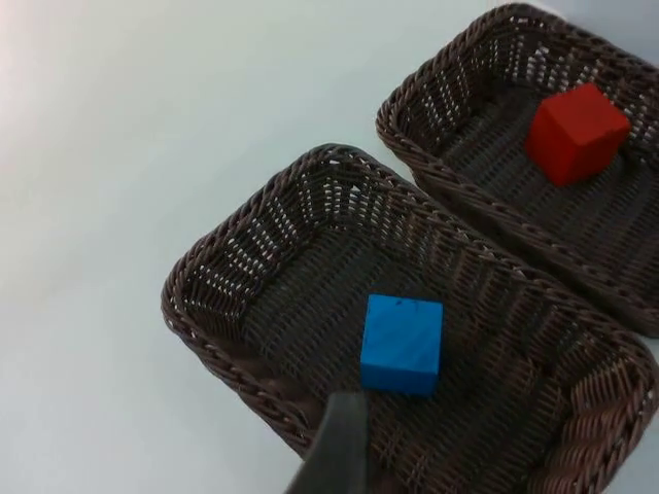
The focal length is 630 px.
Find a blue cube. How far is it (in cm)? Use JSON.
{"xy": [402, 344], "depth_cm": 39.8}
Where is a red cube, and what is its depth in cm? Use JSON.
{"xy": [578, 133], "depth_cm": 46.0}
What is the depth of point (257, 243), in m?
0.468
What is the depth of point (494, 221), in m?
0.433
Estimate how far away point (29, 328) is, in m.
0.490
